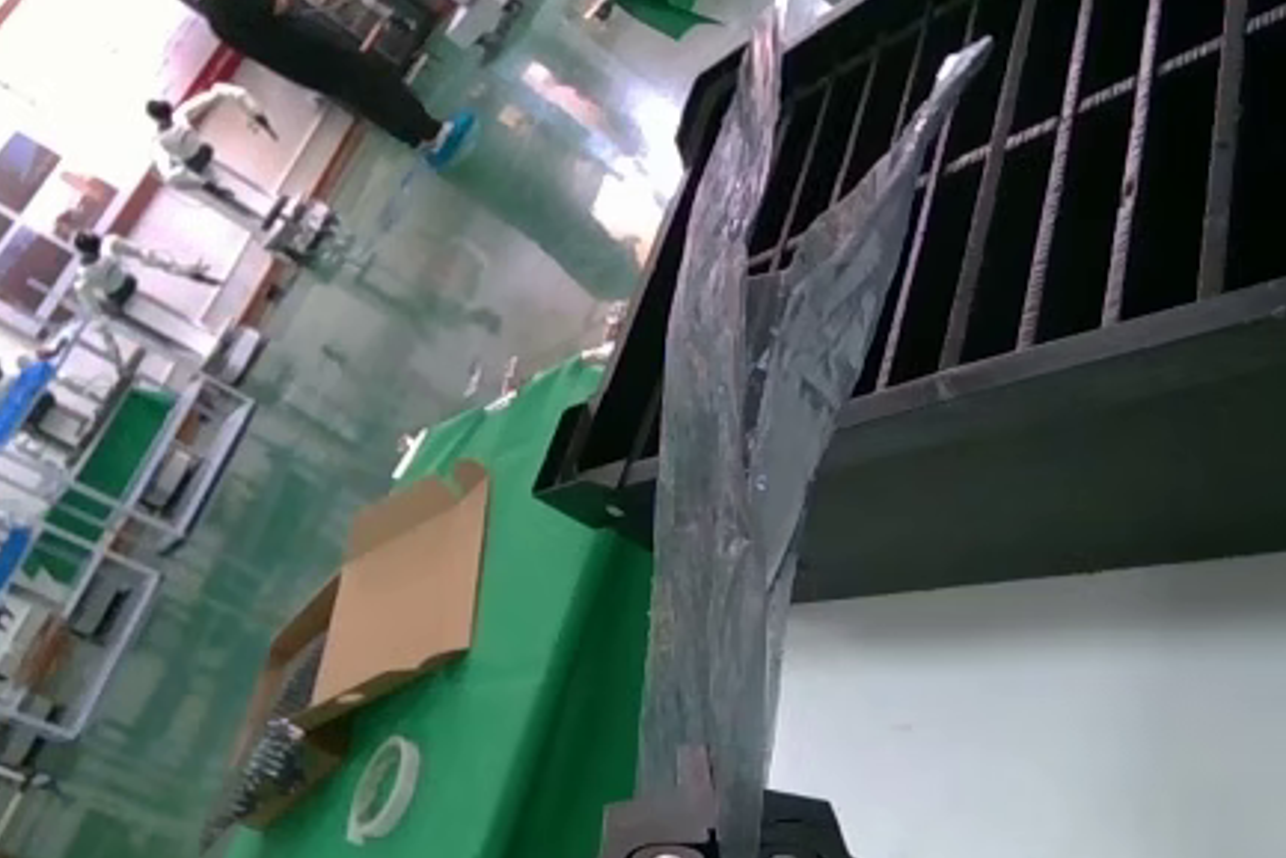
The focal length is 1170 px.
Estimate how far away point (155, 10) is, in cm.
753.2
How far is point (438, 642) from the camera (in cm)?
107.2
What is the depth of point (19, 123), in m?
7.197
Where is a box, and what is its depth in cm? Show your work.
Location: (393, 616)
Opposite edges: (252, 824), (485, 470)
Span in pixels = sqrt((485 - 252)^2 + (824 - 470)^2) = 424 px
True span ≈ 43.8 cm
Distance = focal length * true span / span in pixels = 1170 * 43.8 / 424 = 120.9 cm
